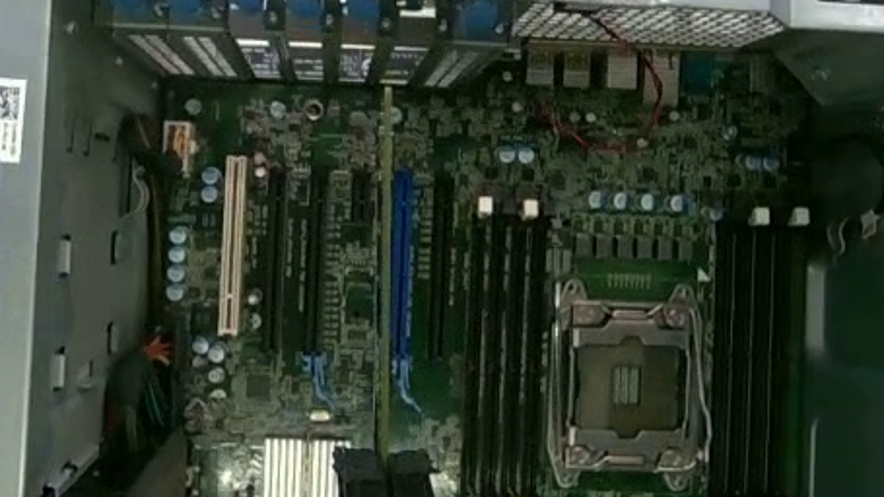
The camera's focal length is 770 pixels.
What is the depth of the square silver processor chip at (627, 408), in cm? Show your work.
Real span ≈ 8.2 cm
Opposite edges: (626, 469), (629, 303)
Span in the image = √((629 − 626)² + (469 − 303)²) = 166 px
Depth = focal length × real span ÷ span in the image = 770 × 8.2 ÷ 166 = 38.0 cm
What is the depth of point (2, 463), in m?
0.231
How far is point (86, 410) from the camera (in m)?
0.288
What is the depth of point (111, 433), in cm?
30.4
